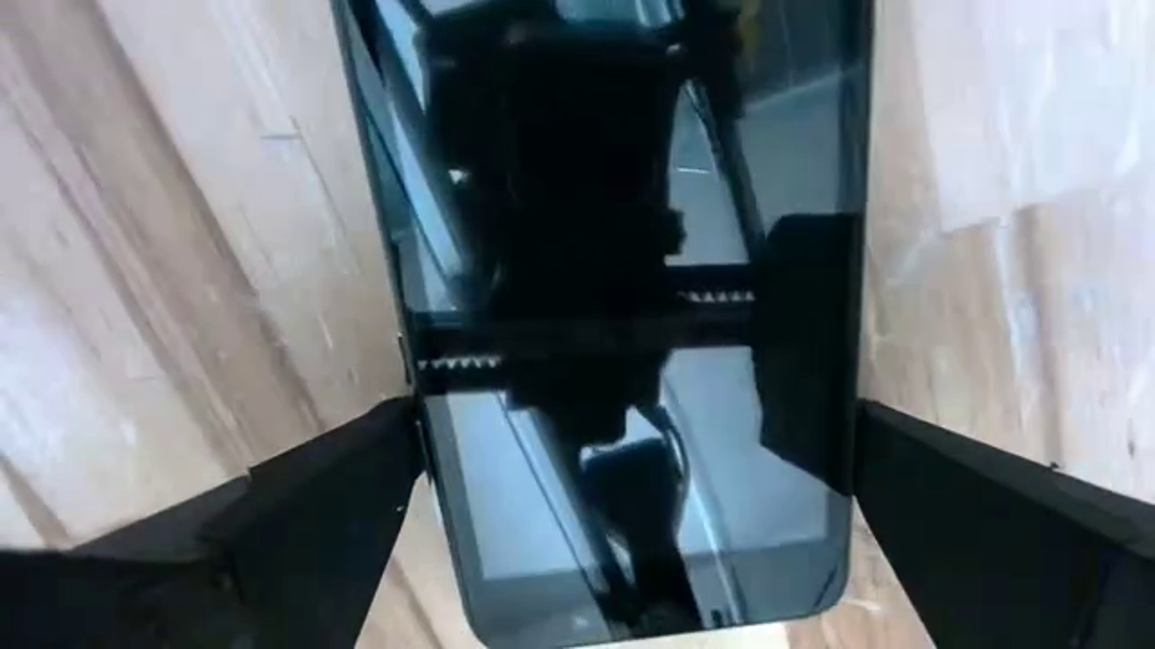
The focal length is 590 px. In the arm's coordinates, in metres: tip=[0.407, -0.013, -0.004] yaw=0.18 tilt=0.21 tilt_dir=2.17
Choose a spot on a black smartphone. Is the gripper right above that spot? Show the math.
Black smartphone: pixel (616, 143)
Where the gripper would land: (636, 432)
Gap right in the image ≈ -0.003 m
Gap up in the image ≈ 0.049 m
Image right, in the arm's axes = (cos(yaw), sin(yaw)) = (cos(0.18), sin(0.18)) = (0.984, 0.179)
Image up, in the arm's axes = (-sin(yaw), cos(yaw)) = (-0.179, 0.984)
Move = gap right × image right + gap up × image up = -0.003 × (0.984, 0.179) + 0.049 × (-0.179, 0.984) = (-0.012, 0.048) m
New position = tip + move = (0.407, -0.013) + (-0.012, 0.048) = (0.395, 0.035) m
Distance to move = √((-0.012)² + 0.048²) = 0.049 m
Lined up (within 0.02 m)? 0.049 ≥ 0.02, so no
